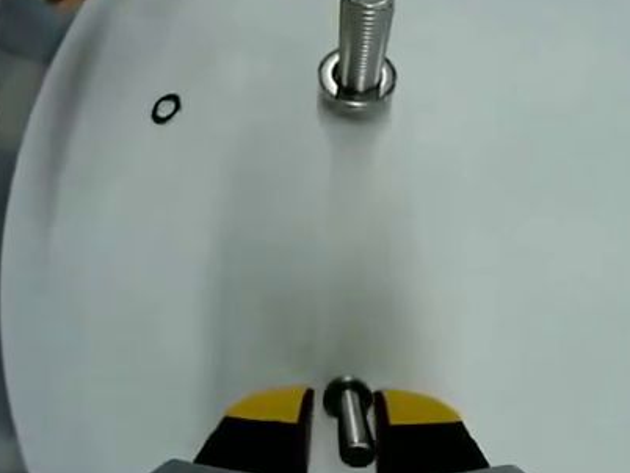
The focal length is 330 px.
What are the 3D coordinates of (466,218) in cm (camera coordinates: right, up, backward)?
(6.8, 0.8, -13.9)

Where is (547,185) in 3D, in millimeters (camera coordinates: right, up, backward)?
(119, 27, -139)

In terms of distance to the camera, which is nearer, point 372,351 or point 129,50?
point 372,351

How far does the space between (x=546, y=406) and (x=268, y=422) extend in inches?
5.38

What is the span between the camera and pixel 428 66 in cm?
15.5

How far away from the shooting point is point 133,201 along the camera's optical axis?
0.150 m

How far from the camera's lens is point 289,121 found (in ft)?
0.500

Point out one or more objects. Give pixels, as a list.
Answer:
- small bolt (350, 440)

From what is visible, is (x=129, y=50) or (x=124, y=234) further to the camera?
(x=129, y=50)

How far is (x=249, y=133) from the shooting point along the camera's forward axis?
0.152 meters

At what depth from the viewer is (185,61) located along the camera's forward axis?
0.165m

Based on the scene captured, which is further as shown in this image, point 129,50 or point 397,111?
point 129,50

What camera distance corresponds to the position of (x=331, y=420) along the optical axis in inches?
4.98

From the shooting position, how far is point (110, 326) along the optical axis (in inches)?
5.49

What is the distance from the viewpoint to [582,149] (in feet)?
0.465

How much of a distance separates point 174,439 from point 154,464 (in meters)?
0.024

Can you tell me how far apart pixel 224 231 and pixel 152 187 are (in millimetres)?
47

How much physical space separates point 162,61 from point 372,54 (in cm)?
13.3
